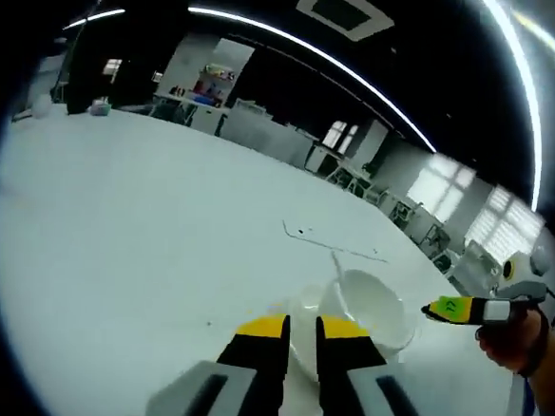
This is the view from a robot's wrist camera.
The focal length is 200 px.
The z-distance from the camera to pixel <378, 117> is 17 feet.
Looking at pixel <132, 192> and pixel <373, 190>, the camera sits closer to pixel <132, 192>.
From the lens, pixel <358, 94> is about 15 feet away.
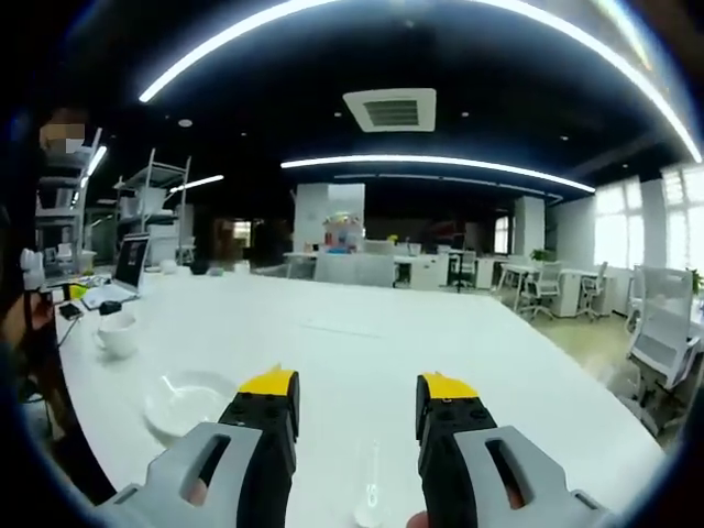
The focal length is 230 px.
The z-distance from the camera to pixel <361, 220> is 14 feet.
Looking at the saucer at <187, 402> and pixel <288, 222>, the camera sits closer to the saucer at <187, 402>.
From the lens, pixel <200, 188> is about 15 feet away.
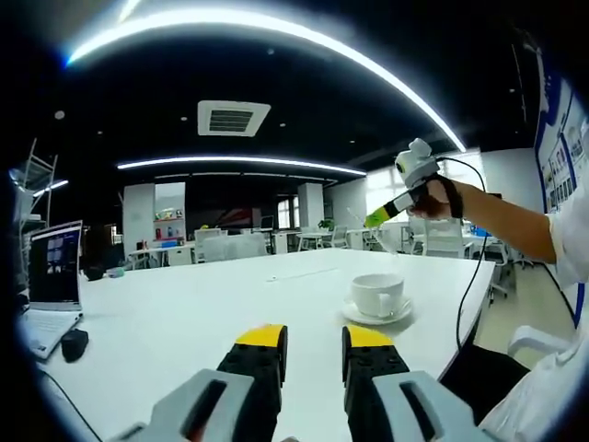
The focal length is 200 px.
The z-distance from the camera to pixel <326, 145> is 12 feet.
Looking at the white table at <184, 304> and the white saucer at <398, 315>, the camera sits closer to the white saucer.
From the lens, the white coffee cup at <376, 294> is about 1 foot away.
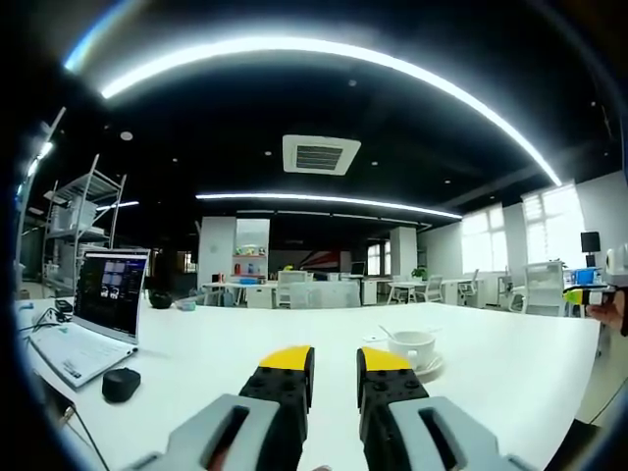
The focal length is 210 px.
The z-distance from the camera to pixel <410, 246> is 21 feet.
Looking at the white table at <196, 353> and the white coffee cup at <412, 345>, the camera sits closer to the white coffee cup.
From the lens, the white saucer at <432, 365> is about 1 foot away.
